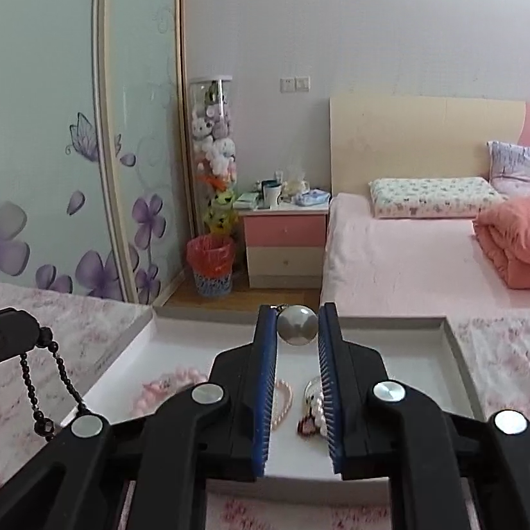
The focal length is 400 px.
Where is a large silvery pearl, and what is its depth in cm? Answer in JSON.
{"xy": [297, 325], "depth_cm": 11.9}
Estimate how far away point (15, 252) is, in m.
1.027
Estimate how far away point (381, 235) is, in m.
1.627
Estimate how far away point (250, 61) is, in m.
2.228
